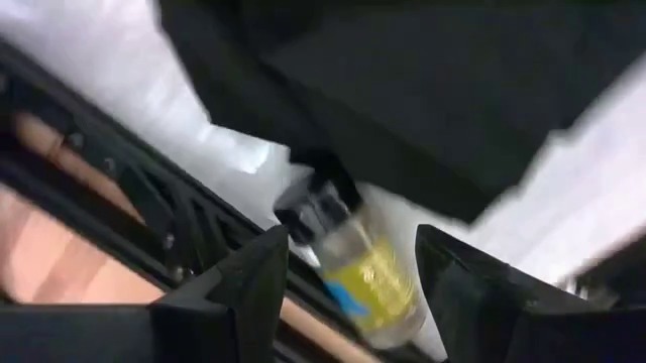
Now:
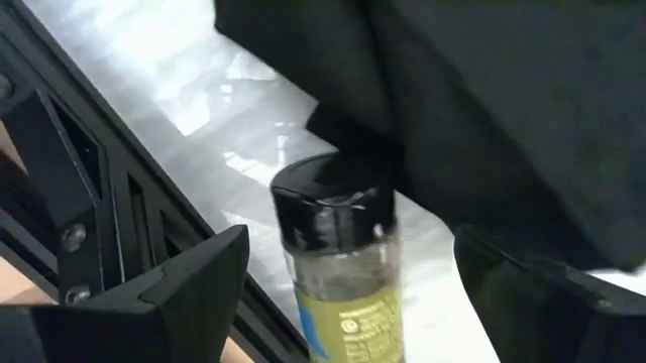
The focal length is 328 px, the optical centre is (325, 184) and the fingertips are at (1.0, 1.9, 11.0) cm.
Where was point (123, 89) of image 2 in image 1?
[173, 149]
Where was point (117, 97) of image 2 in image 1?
[172, 153]
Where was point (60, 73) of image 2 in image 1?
[138, 149]
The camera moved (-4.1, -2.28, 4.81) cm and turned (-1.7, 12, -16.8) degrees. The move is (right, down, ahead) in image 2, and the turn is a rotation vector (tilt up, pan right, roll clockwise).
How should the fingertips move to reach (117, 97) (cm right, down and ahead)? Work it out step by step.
Match in image 1: (172, 153)
Lens distortion: small
Without the rotation = (172, 153) rotated by (1.7, -12, 16.8) degrees = (98, 79)
Shift in x = 98 - 117 = -19 px
Pixels from centre = 98 - 325 = -227 px
Depth = (focal length * move right - pixels from centre * move ahead) / shift = (328 * (-4.1) - (-227) * 4.81) / (-19) = (-1344.8 - (-1091.87)) / (-19) = -252.93 / (-19) = 13.3 cm
Right of the camera = (x - centre x) * depth / focal length = (117 - 325) * 13.3 / 328 = -8.4 cm
Down from the camera = (y - centre y) * depth / focal length = (97 - 184) * 13.3 / 328 = -3.5 cm
Offset = (right, down, depth) - fingertips = (-8.4, -3.5, 13.3) - (1.0, 1.9, 11.0) = (-9.4, -5.4, 2.3) cm
Would closing now pinch that exact spot? no
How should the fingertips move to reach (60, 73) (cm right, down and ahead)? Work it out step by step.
Match in image 1: (138, 149)
Lens distortion: small
Without the rotation = (138, 149) rotated by (1.7, -12, 16.8) degrees = (56, 61)
Shift in y = 61 - 73 = -12 px
Pixels from centre = 61 - 184 = -123 px
Depth = (focal length * move down - pixels from centre * move ahead) / shift = (328 * (-2.28) - (-123) * 4.81) / (-12) = (-747.84 - (-591.63)) / (-12) = -156.21 / (-12) = 13.0 cm
Right of the camera ≈ -10.7 cm
Down from the camera ≈ -4.5 cm
Offset = (right, down, depth) - fingertips = (-10.7, -4.5, 13.0) - (1.0, 1.9, 11.0) = (-11.7, -6.4, 2.0) cm
Would closing now pinch that exact spot? no
